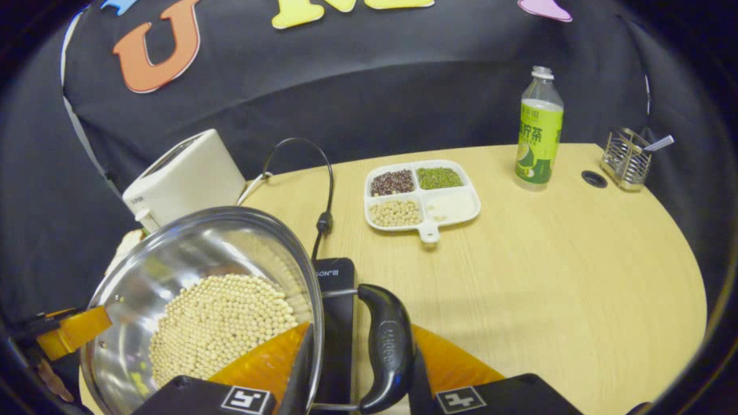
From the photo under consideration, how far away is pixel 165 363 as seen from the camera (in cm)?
13.8

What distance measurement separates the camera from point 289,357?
0.092 meters

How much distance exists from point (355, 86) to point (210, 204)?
1.322 ft

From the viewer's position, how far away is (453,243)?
299 mm

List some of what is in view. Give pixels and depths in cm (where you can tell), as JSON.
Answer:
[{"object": "metal holder", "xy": [626, 158]}, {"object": "white toaster", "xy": [183, 172], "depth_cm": 30.1}, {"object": "steel pot", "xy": [190, 253], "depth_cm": 21.8}, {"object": "black cable", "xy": [325, 222]}, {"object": "green bottle", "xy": [540, 128], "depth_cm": 27.9}, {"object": "black induction cooktop", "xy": [336, 285]}]

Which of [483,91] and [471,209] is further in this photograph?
[483,91]

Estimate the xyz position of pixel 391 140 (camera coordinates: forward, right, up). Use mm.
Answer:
(595, 54, 183)

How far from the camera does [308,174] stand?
1.635 feet

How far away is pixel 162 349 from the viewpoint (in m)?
0.152

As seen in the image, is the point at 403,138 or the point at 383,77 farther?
the point at 403,138

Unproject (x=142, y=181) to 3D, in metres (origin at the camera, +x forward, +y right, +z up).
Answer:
(0.265, -0.328, 0.052)

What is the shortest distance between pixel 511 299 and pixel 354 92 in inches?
20.69

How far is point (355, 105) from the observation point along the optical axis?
1.762 feet

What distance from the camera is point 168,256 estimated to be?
0.211 metres

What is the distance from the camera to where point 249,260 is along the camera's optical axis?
215 mm

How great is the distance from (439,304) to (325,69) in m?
0.542

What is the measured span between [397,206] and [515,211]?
0.564ft

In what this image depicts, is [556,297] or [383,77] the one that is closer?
[556,297]
